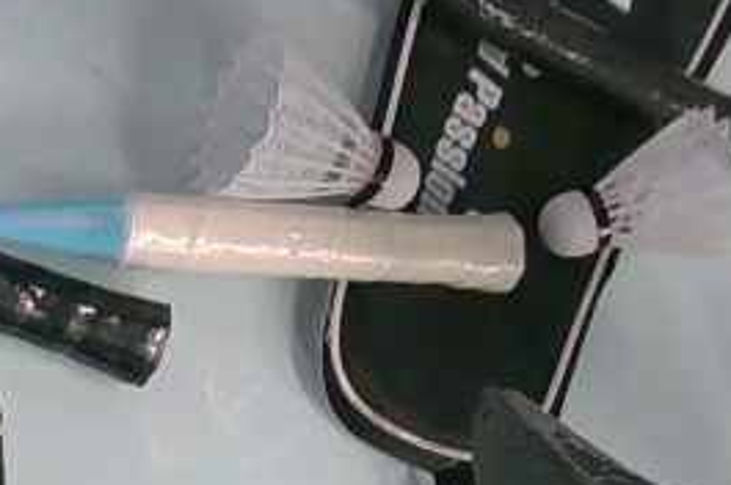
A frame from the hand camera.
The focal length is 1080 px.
Which image half, left or right, should the arm drop a lid in so it is on the other side from the white racket grip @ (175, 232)?
right

Pushed sideways the short way to the frame's border, which border does the white racket grip hit, right or left?
left

